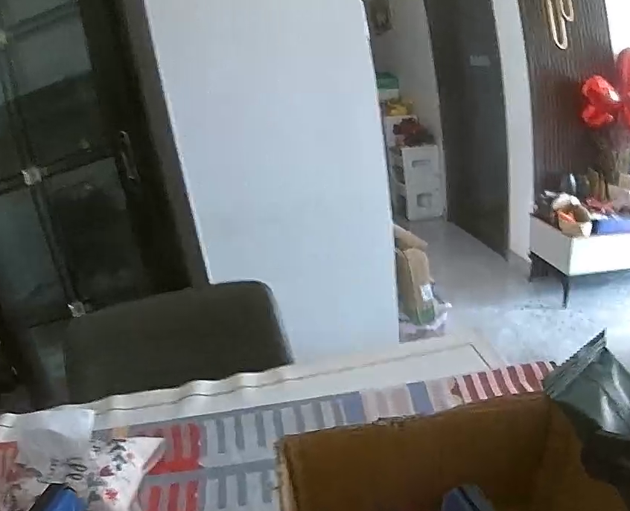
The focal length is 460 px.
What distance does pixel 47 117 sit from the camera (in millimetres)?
1223

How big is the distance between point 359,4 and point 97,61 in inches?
30.58

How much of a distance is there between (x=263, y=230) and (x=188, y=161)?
0.31 meters

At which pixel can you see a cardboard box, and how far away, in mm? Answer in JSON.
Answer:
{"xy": [371, 450], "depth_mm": 312}

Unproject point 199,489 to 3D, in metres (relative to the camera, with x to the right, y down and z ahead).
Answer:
(-0.124, 0.252, 0.438)

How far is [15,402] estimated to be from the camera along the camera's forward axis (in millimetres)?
1798

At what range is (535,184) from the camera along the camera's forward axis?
2.29m

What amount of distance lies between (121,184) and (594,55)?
2448 millimetres

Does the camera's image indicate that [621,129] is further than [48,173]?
Yes

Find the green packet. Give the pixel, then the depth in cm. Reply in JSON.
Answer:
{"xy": [599, 387], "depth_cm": 15.0}

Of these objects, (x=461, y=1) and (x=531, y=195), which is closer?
(x=531, y=195)

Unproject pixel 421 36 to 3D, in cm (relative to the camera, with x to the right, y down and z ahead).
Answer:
(85.5, -175.4, 324.5)

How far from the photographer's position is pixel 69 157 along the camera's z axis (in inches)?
50.38

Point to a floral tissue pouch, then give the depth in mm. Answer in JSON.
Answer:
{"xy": [89, 472], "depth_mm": 396}

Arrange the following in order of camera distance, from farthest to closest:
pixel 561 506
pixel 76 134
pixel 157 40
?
pixel 76 134, pixel 157 40, pixel 561 506

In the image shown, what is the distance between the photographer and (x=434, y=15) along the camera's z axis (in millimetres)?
2971

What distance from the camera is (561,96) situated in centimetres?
211.9

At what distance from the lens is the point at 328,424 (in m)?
0.52

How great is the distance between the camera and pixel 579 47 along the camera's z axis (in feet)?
6.60

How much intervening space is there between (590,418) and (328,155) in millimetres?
1244
